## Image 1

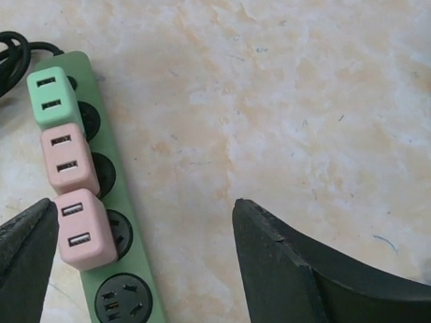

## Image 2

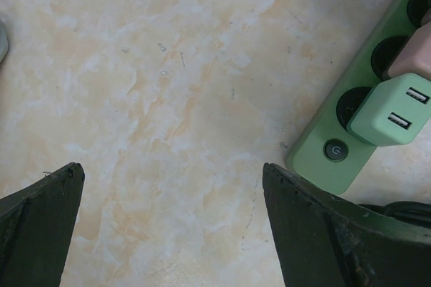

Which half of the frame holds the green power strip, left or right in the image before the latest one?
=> left
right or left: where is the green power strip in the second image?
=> right
